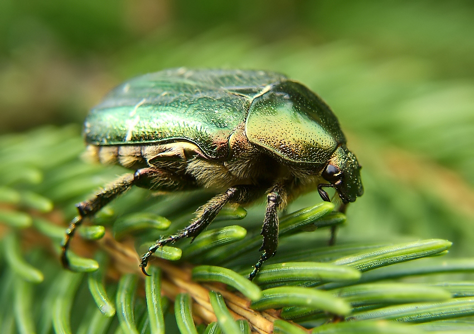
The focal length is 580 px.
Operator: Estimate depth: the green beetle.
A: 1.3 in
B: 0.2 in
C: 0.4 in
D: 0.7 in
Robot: A
